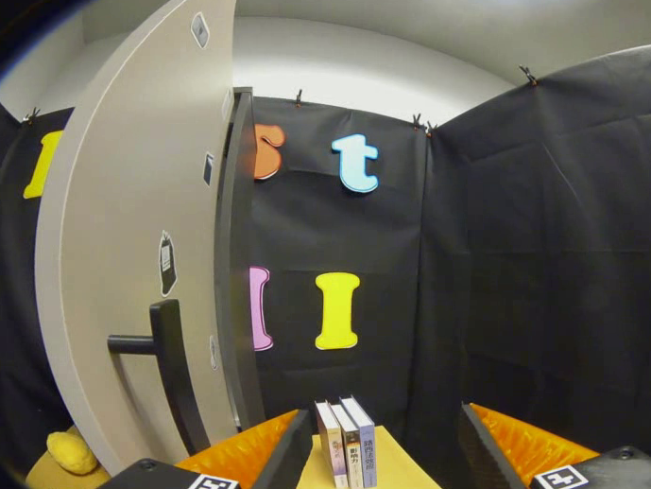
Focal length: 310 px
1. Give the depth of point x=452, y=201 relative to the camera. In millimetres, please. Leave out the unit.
1001
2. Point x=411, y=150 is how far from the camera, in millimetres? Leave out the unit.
1183
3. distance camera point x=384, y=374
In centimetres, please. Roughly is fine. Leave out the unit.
103
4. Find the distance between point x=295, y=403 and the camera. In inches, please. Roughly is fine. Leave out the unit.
37
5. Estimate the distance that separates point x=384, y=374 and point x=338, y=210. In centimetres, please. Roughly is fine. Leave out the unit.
71
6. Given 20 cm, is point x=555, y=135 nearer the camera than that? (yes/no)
no
